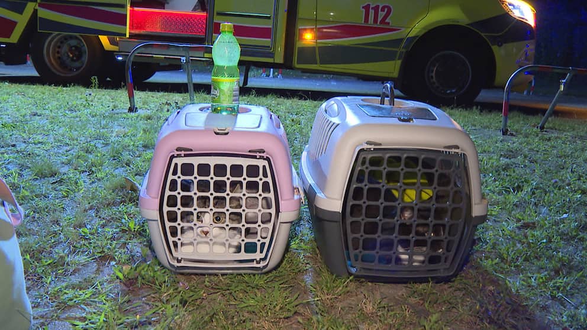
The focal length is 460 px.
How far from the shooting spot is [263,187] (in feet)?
5.71

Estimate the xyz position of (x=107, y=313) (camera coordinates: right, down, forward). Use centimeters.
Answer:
(-60, 48, 150)

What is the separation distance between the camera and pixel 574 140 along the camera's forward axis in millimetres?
4297

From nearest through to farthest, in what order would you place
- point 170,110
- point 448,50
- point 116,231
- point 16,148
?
point 116,231 → point 16,148 → point 170,110 → point 448,50

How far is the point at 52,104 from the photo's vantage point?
4582 millimetres

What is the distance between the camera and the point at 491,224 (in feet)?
7.77

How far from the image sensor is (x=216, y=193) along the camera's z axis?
5.58ft

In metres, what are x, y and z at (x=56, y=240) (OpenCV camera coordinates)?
(-1.00, 0.32, 1.95)

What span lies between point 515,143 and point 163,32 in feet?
14.7

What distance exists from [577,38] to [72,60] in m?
15.6

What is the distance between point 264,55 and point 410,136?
4.36m

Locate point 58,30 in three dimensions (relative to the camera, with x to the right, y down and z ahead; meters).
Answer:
(-2.92, -1.67, 5.74)

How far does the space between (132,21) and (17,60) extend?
1.68m

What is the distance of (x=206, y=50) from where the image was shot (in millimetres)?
5539

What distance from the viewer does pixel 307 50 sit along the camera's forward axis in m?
5.68

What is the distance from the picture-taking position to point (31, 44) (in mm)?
6047

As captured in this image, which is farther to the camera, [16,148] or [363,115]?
[16,148]

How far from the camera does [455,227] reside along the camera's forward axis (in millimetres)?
1762

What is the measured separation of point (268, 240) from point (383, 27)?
4403 mm

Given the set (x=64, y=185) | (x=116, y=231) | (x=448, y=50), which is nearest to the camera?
(x=116, y=231)

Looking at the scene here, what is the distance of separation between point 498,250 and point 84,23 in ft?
18.0

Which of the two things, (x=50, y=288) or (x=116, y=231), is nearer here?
(x=50, y=288)

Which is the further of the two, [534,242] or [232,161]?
[534,242]
